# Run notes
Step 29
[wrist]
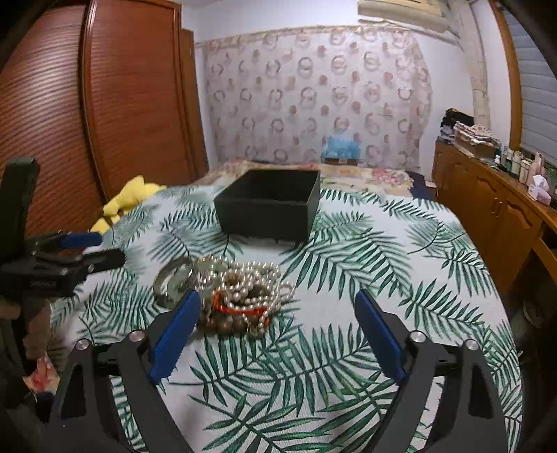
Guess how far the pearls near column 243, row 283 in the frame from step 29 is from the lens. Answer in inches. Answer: about 7.7 inches
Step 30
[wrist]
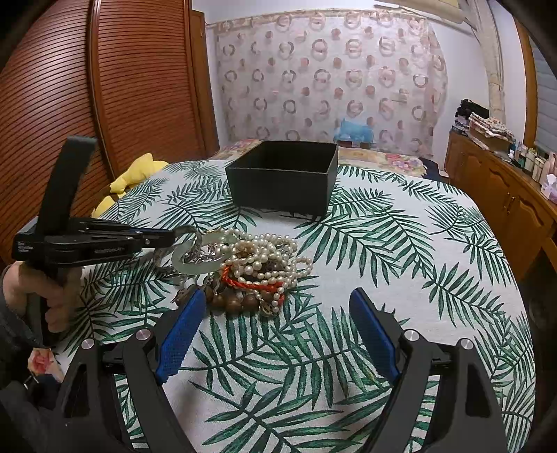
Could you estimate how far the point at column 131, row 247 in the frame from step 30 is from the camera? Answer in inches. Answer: about 5.9 inches
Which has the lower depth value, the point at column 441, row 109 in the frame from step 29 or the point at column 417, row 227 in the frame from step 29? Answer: the point at column 417, row 227 in the frame from step 29
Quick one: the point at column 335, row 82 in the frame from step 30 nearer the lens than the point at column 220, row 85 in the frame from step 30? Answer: yes
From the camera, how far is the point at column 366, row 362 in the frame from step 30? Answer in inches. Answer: about 4.7 inches
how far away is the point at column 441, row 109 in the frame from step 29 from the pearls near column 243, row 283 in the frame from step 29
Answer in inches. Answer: about 92.8 inches
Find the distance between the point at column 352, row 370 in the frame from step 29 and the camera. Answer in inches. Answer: about 5.4 inches
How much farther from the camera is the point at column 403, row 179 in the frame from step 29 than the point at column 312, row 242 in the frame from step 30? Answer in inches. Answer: 37.7 inches
